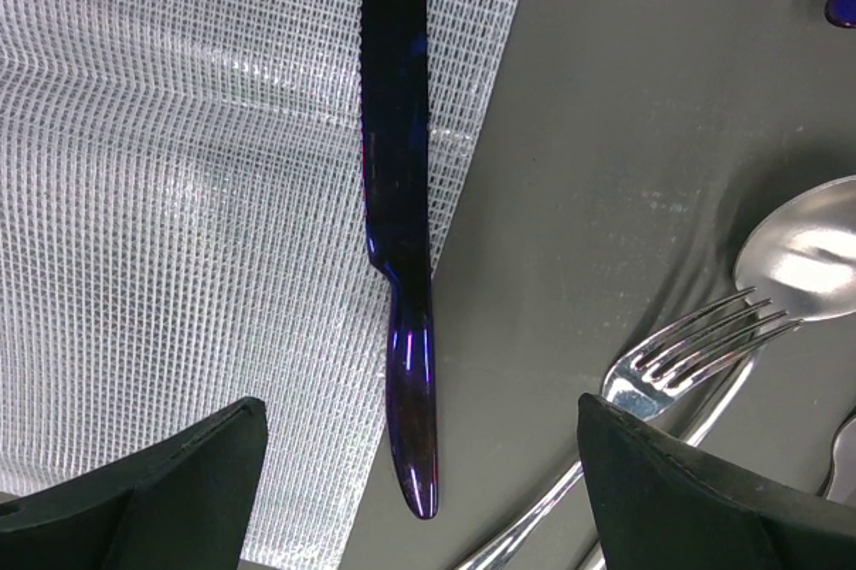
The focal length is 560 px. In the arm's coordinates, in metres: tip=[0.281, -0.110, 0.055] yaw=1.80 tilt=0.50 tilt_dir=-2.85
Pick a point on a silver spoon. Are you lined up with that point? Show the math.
Silver spoon: at (800, 260)
Going straight down, the gripper lands at: (423, 355)
Gap right in the picture ≈ 0.104 m
Gap up in the picture ≈ 0.036 m
Picture right, in the arm's axes = (cos(yaw), sin(yaw)) = (cos(1.80), sin(1.80)) = (-0.227, 0.974)
Picture up, in the arm's axes = (-sin(yaw), cos(yaw)) = (-0.974, -0.227)
Move = gap right × picture right + gap up × picture up = 0.104 × (-0.227, 0.974) + 0.036 × (-0.974, -0.227) = (-0.059, 0.093) m
Target = tip + move = (0.281, -0.110) + (-0.059, 0.093) = (0.222, -0.017) m
Distance to move = √((-0.059)² + 0.093²) = 0.110 m
Lined up (within 0.02 m)? 0.110 ≥ 0.02, so no
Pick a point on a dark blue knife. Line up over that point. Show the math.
Dark blue knife: at (394, 21)
Going straight down, the gripper lands at: (423, 355)
Gap right in the picture ≈ -0.008 m
Gap up in the picture ≈ 0.097 m
Picture right, in the arm's axes = (cos(yaw), sin(yaw)) = (cos(1.80), sin(1.80)) = (-0.227, 0.974)
Picture up, in the arm's axes = (-sin(yaw), cos(yaw)) = (-0.974, -0.227)
Move = gap right × picture right + gap up × picture up = -0.008 × (-0.227, 0.974) + 0.097 × (-0.974, -0.227) = (-0.093, -0.030) m
Target = tip + move = (0.281, -0.110) + (-0.093, -0.030) = (0.188, -0.140) m
Distance to move = √((-0.093)² + (-0.030)²) = 0.098 m
Lined up before the move (within 0.02 m)? 0.098 ≥ 0.02, so no
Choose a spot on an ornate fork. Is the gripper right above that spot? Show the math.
Ornate fork: at (668, 365)
Going straight down, the gripper lands at: (423, 355)
Gap right in the picture ≈ 0.081 m
Gap up in the picture ≈ -0.004 m
Picture right, in the arm's axes = (cos(yaw), sin(yaw)) = (cos(1.80), sin(1.80)) = (-0.227, 0.974)
Picture up, in the arm's axes = (-sin(yaw), cos(yaw)) = (-0.974, -0.227)
Move = gap right × picture right + gap up × picture up = 0.081 × (-0.227, 0.974) + (-0.004) × (-0.974, -0.227) = (-0.014, 0.080) m
Target = tip + move = (0.281, -0.110) + (-0.014, 0.080) = (0.267, -0.030) m
Distance to move = √((-0.014)² + 0.080²) = 0.081 m
Lined up (within 0.02 m)? 0.081 ≥ 0.02, so no
